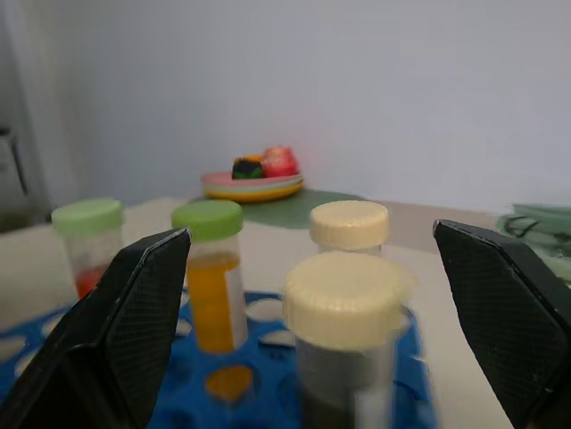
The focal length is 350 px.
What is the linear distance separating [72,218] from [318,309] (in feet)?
0.501

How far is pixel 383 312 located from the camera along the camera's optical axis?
0.265 ft

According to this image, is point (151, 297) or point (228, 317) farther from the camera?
point (228, 317)

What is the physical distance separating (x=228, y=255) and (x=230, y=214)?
20 millimetres

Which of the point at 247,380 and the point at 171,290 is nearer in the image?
the point at 171,290

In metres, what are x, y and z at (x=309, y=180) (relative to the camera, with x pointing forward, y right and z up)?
(0.767, 0.056, 0.068)

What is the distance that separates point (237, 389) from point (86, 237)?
110 mm

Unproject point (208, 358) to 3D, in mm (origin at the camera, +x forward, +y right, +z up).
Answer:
(170, -36, -70)

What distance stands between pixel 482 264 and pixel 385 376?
0.041 m

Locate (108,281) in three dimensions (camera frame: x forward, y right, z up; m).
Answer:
(0.067, -0.033, -0.013)

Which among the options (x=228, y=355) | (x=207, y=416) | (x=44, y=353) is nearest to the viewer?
(x=44, y=353)

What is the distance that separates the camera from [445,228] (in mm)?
95

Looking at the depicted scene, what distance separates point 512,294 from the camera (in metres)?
0.068

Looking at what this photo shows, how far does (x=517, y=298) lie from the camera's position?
6.6 cm

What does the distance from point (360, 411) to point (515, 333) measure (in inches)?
1.85

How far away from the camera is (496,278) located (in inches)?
2.85

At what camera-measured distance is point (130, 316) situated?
6.4 cm

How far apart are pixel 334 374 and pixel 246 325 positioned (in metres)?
0.100

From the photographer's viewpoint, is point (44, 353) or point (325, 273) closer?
point (44, 353)

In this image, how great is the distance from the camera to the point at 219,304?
171 mm

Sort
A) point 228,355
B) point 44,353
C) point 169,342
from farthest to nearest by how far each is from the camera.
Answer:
point 228,355 > point 169,342 > point 44,353

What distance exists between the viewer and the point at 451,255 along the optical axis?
0.302ft

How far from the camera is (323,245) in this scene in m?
0.148
